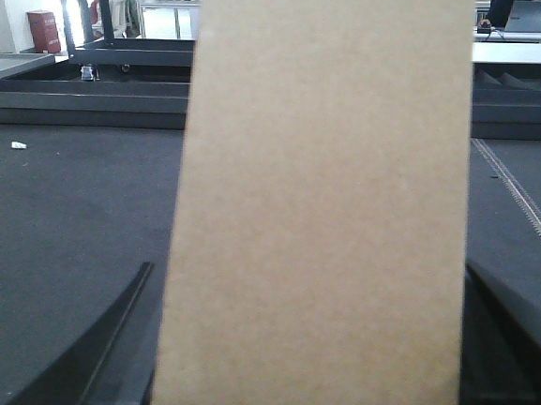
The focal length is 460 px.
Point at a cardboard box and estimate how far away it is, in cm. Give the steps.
Pixel: (323, 190)
Opposite edges: (180, 174), (467, 186)
Apparent size = sqrt((467 - 180)^2 + (186 - 174)^2) = 287 px
Physical size ≈ 5.5 cm
Depth = focal length * physical size / apparent size = 460 * 5.5 / 287 = 8.8 cm
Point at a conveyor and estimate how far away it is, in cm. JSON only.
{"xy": [76, 199], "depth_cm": 80.4}
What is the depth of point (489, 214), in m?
0.75
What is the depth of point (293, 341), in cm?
8.8
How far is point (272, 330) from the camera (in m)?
0.09
